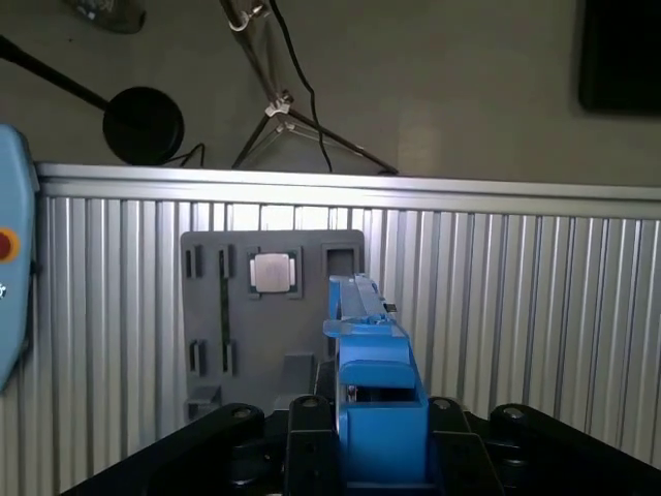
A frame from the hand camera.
Q1. Which is at less depth: pixel (465, 130) or pixel (312, 199)?
A) pixel (465, 130)
B) pixel (312, 199)
A1. B

Q2. Estimate the distance from the camera to the small square processor chip at (274, 271).
A) 100 cm
B) 67 cm
C) 30 cm
D) 45 cm
A2. D

Q3. What's the depth to pixel (183, 159)?
A) 65 cm
B) 125 cm
A3. B

Q4. Need the closer of pixel (311, 478) and the grey fixture plate at (208, 311) to the camera.
A) the grey fixture plate at (208, 311)
B) pixel (311, 478)
A4. B

Q5. Depth reading at pixel (526, 69)?
A) 189 cm
B) 125 cm
A5. B

Q6. Nearer to camera: pixel (615, 321), or pixel (628, 119)?
A) pixel (615, 321)
B) pixel (628, 119)
A6. A

Q7. I need the actual distance from the small square processor chip at (274, 271) to the grey fixture plate at (208, 311), not the on-screen one.
A) 9 cm
B) 34 cm
C) 18 cm
A7. A

Q8. So how far is pixel (615, 321) from pixel (465, 130)?
A) 129 cm
B) 91 cm
C) 64 cm
D) 45 cm
A8. B

